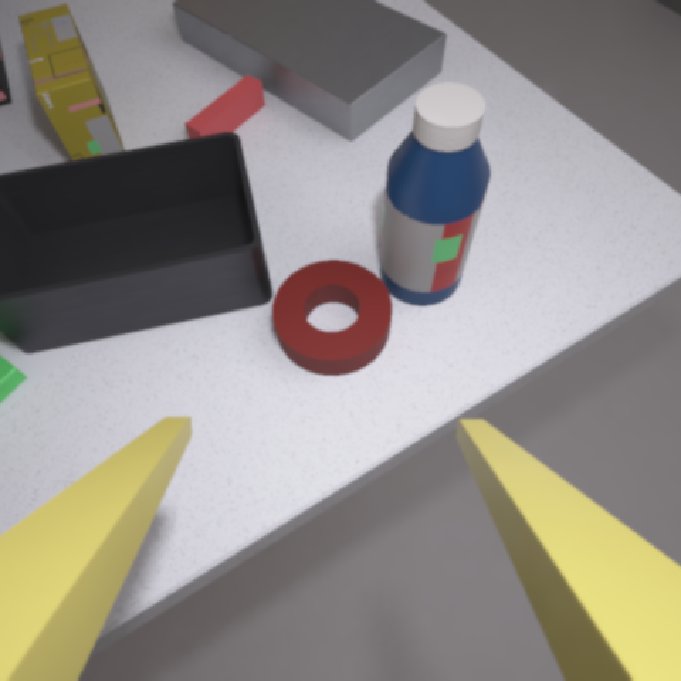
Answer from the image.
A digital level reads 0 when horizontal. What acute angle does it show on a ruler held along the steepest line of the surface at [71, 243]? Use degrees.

0 deg

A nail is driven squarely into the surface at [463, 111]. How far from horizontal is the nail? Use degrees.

90 deg

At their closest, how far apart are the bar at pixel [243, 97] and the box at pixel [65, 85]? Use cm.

4.8 cm

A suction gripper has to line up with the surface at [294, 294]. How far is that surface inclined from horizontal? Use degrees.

0 deg

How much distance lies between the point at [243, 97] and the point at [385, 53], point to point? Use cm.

11.0 cm

